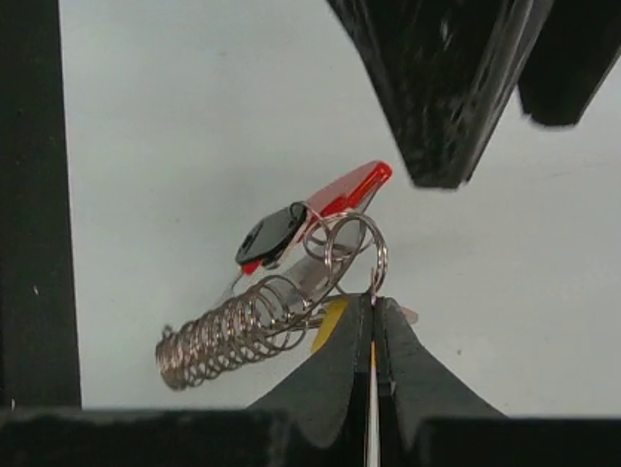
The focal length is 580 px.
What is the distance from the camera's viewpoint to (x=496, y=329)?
0.433 metres

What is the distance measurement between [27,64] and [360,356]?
1.087ft

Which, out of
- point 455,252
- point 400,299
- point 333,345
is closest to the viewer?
point 333,345

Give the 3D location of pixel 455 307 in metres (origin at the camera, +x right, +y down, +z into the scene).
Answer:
(0.108, 0.055, 0.422)

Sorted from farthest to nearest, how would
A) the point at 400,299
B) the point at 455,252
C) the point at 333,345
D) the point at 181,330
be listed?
the point at 455,252, the point at 400,299, the point at 181,330, the point at 333,345

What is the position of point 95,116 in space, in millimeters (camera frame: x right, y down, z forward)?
(-125, -68, 357)

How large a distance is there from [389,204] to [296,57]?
0.124 m

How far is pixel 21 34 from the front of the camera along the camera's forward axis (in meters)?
0.358

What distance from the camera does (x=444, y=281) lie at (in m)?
0.424

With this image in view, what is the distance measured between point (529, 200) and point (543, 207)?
0.051 feet

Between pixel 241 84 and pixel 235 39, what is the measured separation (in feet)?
0.105

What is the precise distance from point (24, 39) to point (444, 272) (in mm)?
309

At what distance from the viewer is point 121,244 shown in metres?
0.347

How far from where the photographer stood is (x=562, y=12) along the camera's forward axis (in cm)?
11.1

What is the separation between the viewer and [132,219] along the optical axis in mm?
352

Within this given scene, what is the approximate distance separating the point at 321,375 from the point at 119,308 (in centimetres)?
27.1

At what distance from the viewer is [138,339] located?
339 mm

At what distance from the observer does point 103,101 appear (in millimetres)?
361

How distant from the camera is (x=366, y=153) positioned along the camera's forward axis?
0.422 meters

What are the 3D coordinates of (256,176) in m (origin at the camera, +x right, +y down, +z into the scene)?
(-0.034, -0.037, 0.387)

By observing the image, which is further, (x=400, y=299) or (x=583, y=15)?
(x=400, y=299)

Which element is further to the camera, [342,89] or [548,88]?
[342,89]

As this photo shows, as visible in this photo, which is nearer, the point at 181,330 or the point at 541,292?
the point at 181,330
